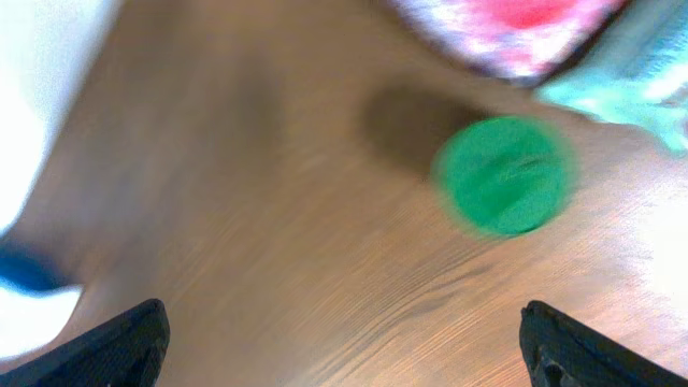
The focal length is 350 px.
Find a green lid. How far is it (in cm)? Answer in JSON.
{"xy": [502, 167], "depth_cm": 18.2}
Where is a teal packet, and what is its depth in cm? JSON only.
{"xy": [625, 87], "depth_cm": 19.2}
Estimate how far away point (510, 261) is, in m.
0.267
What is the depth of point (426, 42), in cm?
25.5
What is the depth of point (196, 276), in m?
0.368
